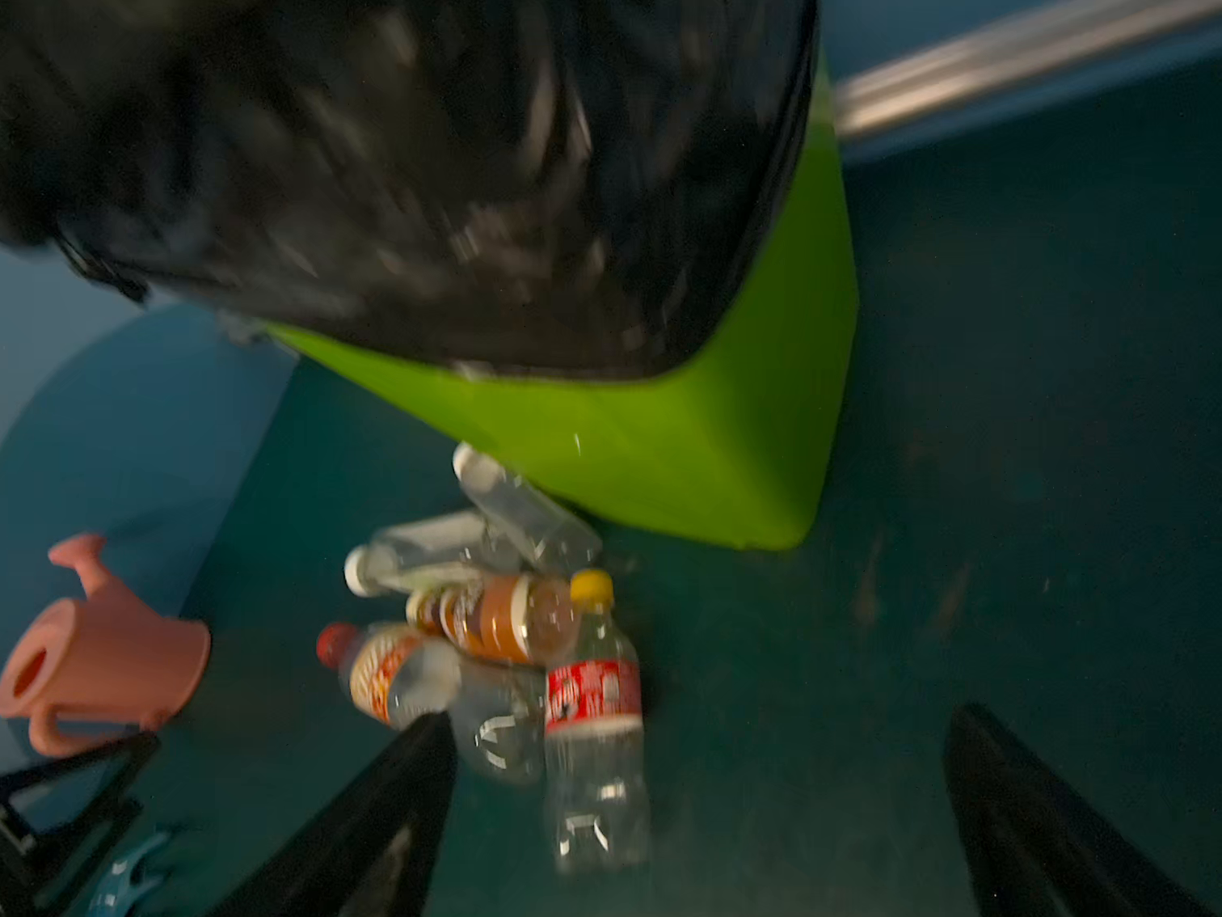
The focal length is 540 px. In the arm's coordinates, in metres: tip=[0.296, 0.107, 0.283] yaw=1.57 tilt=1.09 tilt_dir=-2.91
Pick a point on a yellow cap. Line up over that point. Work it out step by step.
Yellow cap: at (592, 585)
Where the gripper would land: (873, 780)
Offset right in the image ≈ -0.167 m
Offset up in the image ≈ 0.114 m
Image right, in the arm's axes = (cos(yaw), sin(yaw)) = (cos(1.57), sin(1.57)) = (0.001, 1.000)
Image up, in the arm's axes = (-sin(yaw), cos(yaw)) = (-1.000, 0.001)
Move = offset right × image right + offset up × image up = -0.167 × (0.001, 1.000) + 0.114 × (-1.000, 0.001) = (-0.114, -0.167) m
New position = tip + move = (0.296, 0.107) + (-0.114, -0.167) = (0.182, -0.060) m
Distance to move = √((-0.114)² + (-0.167)²) = 0.202 m
Already lined up (within 0.02 m)? 0.202 ≥ 0.02, so no
